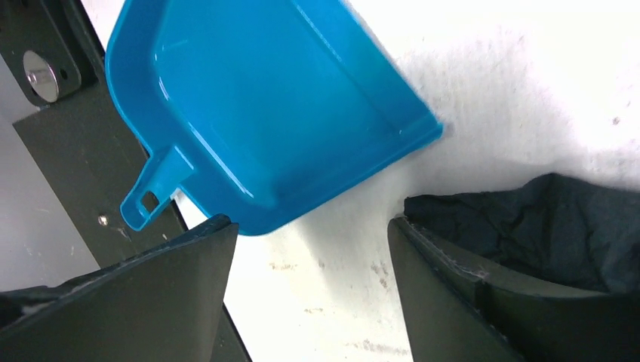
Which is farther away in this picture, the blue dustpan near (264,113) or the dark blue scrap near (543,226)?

The blue dustpan

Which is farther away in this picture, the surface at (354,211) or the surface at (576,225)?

The surface at (354,211)

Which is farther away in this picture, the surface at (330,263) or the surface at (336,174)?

The surface at (330,263)

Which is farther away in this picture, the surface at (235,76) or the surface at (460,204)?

The surface at (235,76)

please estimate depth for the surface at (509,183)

12.2 cm

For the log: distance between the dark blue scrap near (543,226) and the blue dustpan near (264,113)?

12.1 cm

